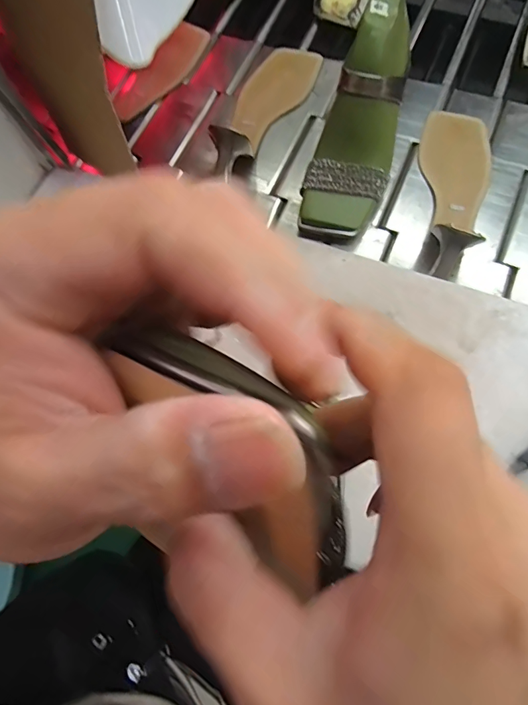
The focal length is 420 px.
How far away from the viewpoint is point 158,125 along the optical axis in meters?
0.558

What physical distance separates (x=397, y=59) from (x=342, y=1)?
0.228m

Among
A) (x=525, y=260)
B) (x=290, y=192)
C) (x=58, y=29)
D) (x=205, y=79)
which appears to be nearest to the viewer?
(x=58, y=29)

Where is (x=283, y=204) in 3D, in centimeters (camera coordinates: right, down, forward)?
(2.3, -16.6, 48.2)

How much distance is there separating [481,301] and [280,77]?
1.284ft

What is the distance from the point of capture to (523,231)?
440 mm

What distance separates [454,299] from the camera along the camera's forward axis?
0.360 m

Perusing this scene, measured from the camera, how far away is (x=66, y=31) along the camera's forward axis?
0.987 feet

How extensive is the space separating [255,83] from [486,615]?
0.610 metres

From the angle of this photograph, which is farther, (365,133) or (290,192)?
(290,192)

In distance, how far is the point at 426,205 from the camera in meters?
0.458

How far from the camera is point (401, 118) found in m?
0.503

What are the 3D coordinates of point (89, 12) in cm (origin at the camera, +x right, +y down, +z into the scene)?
(-11.3, -22.1, 28.7)

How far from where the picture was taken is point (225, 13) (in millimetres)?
599

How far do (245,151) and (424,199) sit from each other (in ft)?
0.676

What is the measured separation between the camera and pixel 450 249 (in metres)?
0.387

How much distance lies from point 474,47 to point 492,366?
81.1 centimetres

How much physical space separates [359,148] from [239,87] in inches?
8.36

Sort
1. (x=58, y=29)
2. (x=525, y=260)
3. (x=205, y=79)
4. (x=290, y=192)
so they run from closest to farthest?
(x=58, y=29), (x=525, y=260), (x=290, y=192), (x=205, y=79)

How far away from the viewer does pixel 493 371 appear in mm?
336

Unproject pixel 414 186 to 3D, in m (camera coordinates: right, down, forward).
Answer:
(0.170, -0.185, 0.470)
